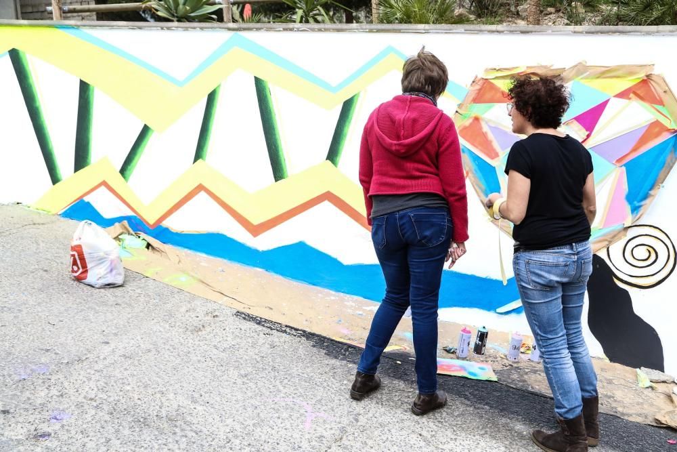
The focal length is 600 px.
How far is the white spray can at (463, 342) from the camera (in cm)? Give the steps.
Endpoints: (467, 327), (461, 358)
Physical size ≈ 19.0 cm
Apparent size = sqrt((467 - 461)^2 + (358 - 327)^2) = 32 px
Distance from the camera = focal length * physical size / apparent size = 600 * 19.0 / 32 = 356.2 cm
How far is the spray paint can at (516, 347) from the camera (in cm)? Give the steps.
Endpoints: (517, 333), (512, 361)
Physical size ≈ 17.3 cm
Apparent size = sqrt((517 - 512)^2 + (361 - 333)^2) = 28 px
Distance from the camera = focal length * physical size / apparent size = 600 * 17.3 / 28 = 370.7 cm
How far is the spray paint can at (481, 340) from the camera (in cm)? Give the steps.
Endpoints: (483, 326), (478, 355)
Physical size ≈ 17.8 cm
Apparent size = sqrt((483 - 478)^2 + (355 - 326)^2) = 29 px
Distance from the camera = focal length * physical size / apparent size = 600 * 17.8 / 29 = 368.3 cm
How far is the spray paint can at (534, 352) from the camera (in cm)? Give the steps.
Endpoints: (535, 342), (533, 361)
Physical size ≈ 11.6 cm
Apparent size = sqrt((535 - 533)^2 + (361 - 342)^2) = 19 px
Distance from the camera = focal length * physical size / apparent size = 600 * 11.6 / 19 = 366.3 cm
